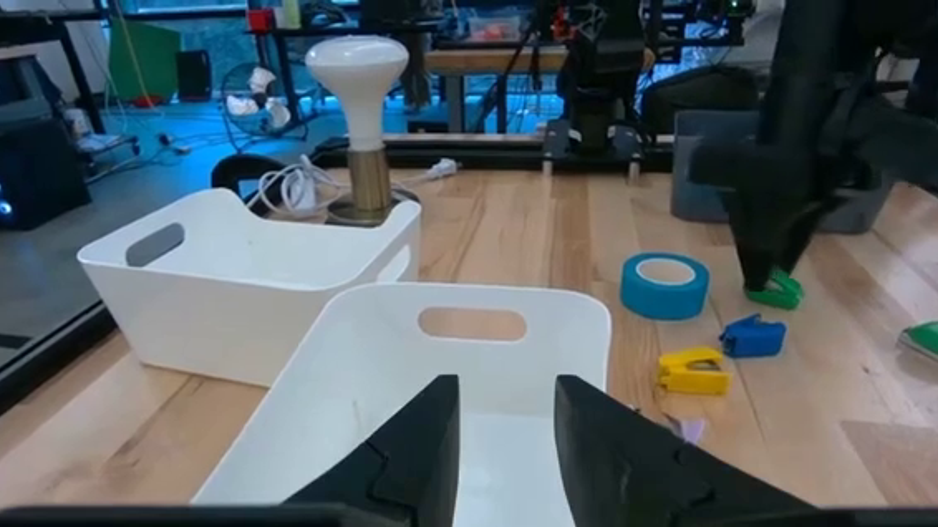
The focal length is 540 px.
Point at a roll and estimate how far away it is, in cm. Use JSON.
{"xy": [665, 279], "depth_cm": 39.5}
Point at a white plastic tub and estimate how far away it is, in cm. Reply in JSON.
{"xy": [216, 279], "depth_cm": 29.3}
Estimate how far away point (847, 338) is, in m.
0.36
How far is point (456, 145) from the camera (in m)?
0.76
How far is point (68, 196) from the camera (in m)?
3.09
